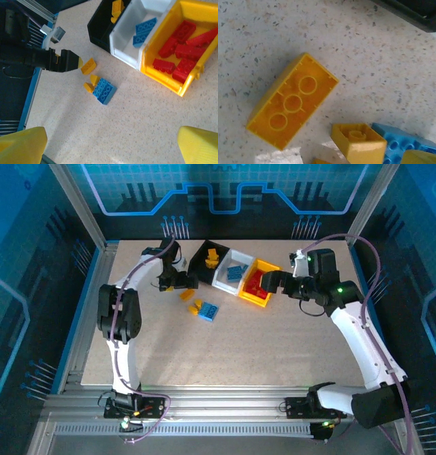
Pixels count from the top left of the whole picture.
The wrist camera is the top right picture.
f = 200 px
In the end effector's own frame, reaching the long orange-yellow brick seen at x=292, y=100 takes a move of 1 centimetre to the left, 0 centimetres up and 5 centimetres forward.
